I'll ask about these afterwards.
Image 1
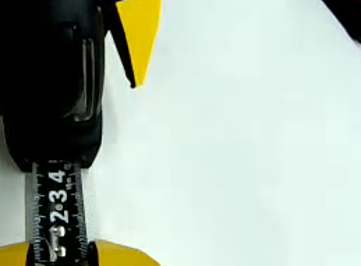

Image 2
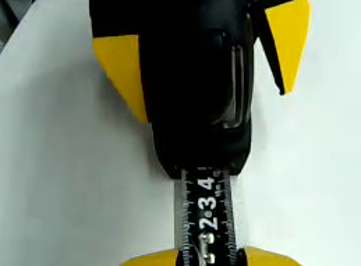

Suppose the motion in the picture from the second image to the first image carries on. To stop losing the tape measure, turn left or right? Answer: Left.
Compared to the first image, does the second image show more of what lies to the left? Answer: Yes.
